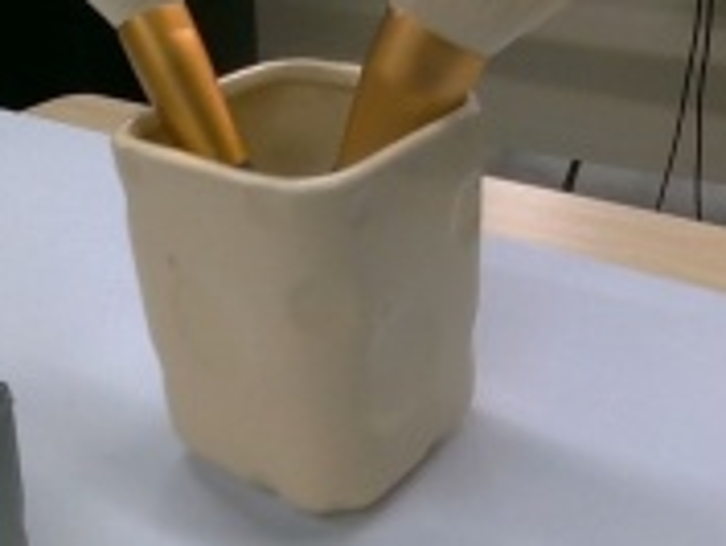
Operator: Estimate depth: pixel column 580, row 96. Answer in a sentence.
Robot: Along the camera's viewing axis, pixel column 580, row 96 is 1.521 metres out.
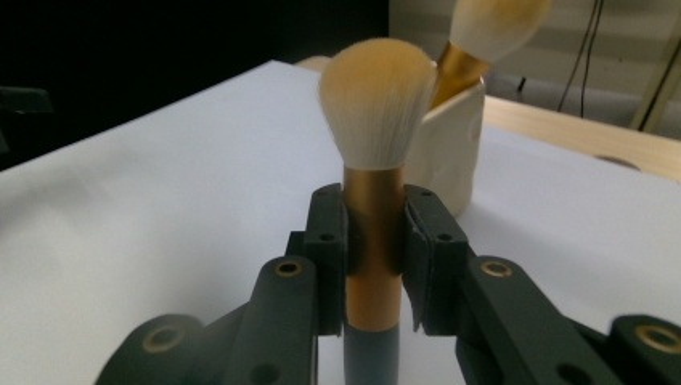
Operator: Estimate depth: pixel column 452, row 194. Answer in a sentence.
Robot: Along the camera's viewing axis, pixel column 452, row 194 is 0.251 metres out.
